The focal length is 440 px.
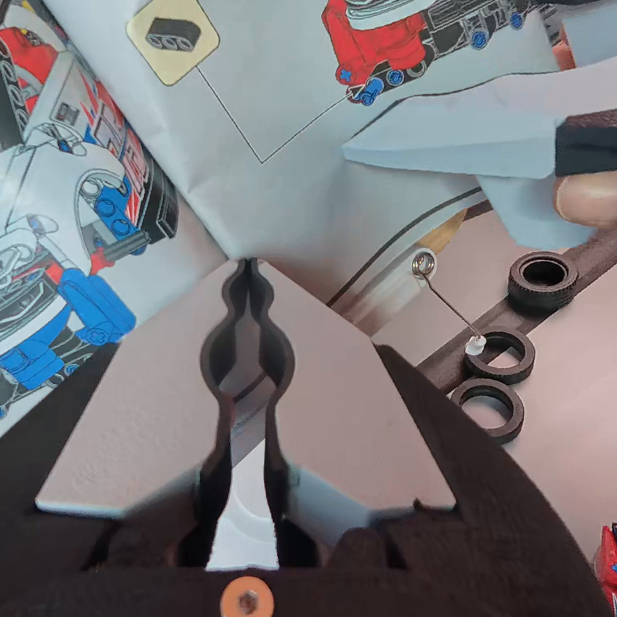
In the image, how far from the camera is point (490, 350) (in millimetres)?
342

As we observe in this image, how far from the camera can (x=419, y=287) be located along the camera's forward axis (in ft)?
0.602

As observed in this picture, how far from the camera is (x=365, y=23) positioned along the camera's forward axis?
13.2 cm

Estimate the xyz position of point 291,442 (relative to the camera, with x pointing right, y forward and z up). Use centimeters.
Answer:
(-0.3, 7.5, -2.3)

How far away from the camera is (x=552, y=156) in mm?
113

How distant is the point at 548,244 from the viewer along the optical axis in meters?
0.154

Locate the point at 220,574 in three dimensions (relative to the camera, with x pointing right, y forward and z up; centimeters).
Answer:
(-1.1, 5.2, -3.2)

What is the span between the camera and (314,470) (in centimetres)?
7.0

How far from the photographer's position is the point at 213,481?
0.231 feet

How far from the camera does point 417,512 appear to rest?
6.7 cm

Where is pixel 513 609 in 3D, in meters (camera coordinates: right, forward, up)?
(0.024, 0.058, -0.036)

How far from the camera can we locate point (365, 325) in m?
0.176
